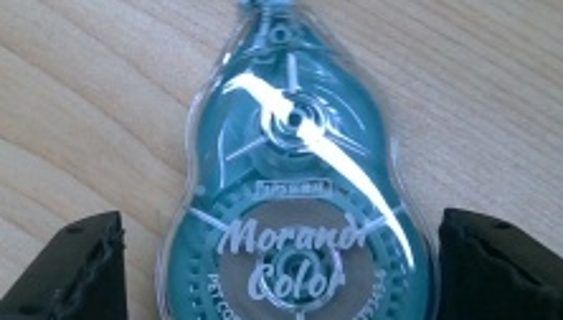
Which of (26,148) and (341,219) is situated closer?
(341,219)

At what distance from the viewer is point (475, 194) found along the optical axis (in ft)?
0.40

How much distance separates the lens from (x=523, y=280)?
0.241 ft

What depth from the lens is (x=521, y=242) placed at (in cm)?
8.2

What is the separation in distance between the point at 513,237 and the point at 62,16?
4.27 inches

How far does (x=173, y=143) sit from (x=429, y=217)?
0.06m

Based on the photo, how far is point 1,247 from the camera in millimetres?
112

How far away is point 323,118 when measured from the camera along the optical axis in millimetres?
93

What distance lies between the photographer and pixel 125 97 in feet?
0.41

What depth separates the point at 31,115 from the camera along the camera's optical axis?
122mm

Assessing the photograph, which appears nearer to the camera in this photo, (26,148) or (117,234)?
(117,234)

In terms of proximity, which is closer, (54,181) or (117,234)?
(117,234)

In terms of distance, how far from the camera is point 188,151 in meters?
0.09

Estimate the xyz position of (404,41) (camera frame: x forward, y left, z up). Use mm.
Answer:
(132, -28, 27)

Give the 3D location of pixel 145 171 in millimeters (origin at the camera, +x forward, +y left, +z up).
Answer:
(119, 30, -3)

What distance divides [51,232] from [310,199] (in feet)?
0.20

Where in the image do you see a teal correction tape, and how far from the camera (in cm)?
[295,273], 9.2 cm

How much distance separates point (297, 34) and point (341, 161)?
25 millimetres
